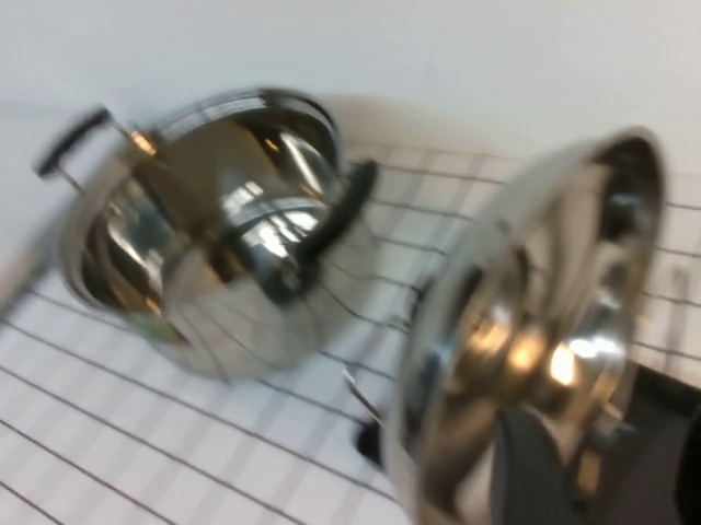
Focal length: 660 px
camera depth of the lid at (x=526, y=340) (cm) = 35
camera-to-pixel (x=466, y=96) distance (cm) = 56
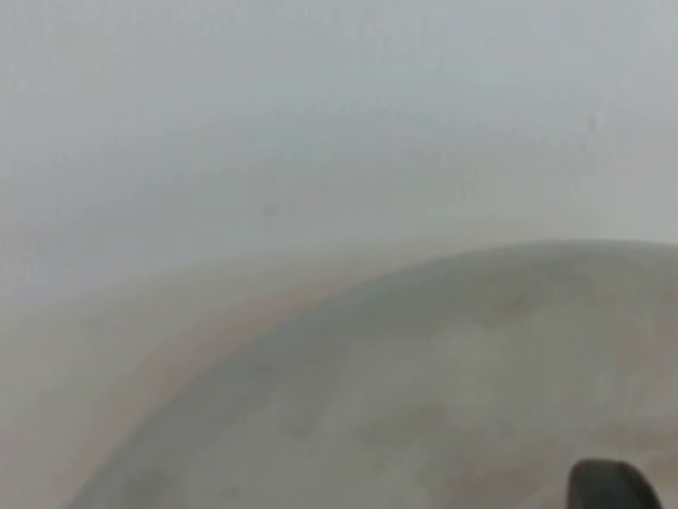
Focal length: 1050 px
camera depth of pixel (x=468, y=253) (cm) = 31
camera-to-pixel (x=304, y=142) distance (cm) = 27
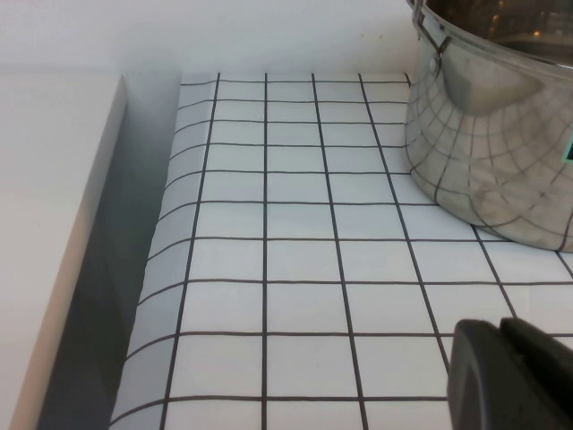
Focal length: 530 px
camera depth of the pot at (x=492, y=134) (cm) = 33
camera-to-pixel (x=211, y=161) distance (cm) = 44
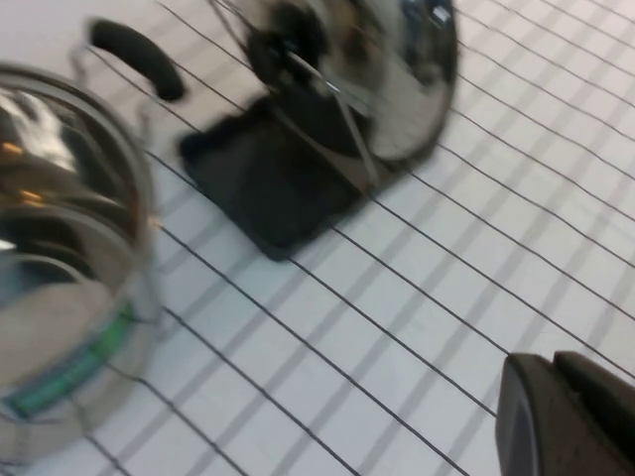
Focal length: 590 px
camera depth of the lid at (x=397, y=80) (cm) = 40
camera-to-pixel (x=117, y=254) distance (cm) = 46
